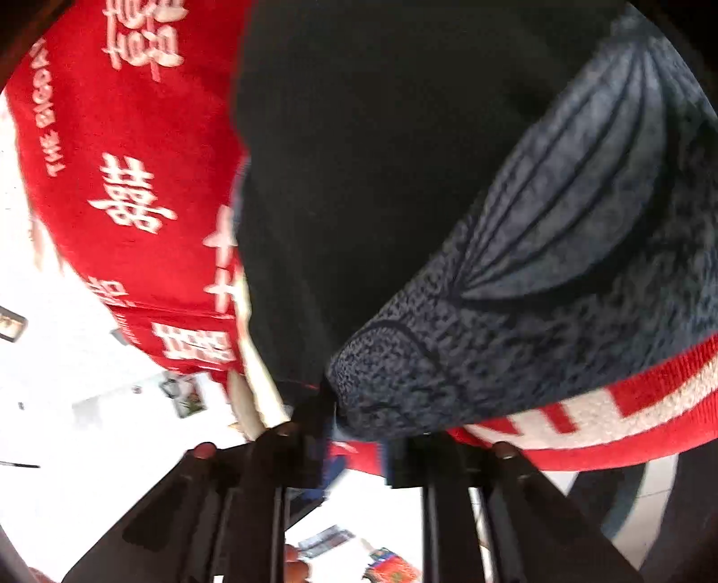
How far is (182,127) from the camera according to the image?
0.287 meters

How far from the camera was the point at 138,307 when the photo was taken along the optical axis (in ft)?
2.340

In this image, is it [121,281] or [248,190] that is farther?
[121,281]

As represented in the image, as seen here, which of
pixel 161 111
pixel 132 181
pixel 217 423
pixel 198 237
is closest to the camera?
pixel 161 111

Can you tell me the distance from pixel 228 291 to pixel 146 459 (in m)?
2.961

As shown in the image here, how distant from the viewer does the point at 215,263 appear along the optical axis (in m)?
0.595

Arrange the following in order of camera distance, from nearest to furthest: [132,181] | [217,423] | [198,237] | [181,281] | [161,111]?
[161,111]
[132,181]
[198,237]
[181,281]
[217,423]

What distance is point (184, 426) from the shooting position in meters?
2.526

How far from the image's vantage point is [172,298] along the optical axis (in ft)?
2.251

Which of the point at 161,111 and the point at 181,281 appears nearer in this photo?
the point at 161,111

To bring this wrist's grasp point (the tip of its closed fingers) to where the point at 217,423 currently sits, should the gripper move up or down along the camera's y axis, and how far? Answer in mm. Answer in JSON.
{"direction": "down", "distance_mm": 1298}

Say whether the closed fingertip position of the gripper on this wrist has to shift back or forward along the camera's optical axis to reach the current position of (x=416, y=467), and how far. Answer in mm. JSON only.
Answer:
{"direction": "back", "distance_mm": 55}

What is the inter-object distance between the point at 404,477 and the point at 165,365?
1.503m

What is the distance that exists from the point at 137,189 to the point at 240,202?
25.9cm

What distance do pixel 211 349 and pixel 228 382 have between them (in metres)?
0.264

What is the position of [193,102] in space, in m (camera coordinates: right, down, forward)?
(-0.224, -0.286, 0.255)

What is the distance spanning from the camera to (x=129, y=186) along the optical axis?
1.133 ft

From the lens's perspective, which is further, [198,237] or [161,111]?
[198,237]

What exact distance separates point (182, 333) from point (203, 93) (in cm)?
92.4

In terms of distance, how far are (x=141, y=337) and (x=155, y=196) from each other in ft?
2.676

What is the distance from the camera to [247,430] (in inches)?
45.26

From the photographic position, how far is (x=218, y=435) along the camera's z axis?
8.735ft

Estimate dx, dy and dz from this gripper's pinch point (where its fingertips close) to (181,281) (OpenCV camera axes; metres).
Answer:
(-0.455, -0.106, 0.498)

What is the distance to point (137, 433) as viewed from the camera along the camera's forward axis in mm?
2167

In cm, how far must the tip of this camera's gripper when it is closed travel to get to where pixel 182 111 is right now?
42.2

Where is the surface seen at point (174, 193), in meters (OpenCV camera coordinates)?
(-0.323, -0.206, 0.390)

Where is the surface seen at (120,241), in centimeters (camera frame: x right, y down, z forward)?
(-53.8, -15.2, 45.4)
